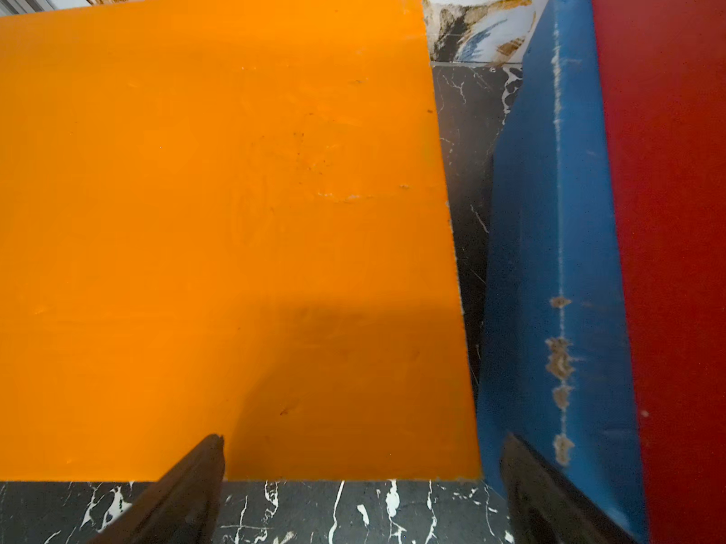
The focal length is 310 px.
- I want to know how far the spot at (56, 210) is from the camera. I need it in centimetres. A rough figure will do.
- Roughly 14 cm from the viewpoint.
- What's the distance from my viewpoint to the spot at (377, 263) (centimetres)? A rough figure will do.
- Somewhere near 12 cm.
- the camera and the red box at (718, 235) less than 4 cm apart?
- Nope.
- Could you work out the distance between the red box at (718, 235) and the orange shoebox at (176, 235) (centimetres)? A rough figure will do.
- approx 18 cm
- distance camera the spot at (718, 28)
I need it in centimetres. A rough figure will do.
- Roughly 9 cm.
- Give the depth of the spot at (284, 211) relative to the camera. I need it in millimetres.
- Around 131 mm.
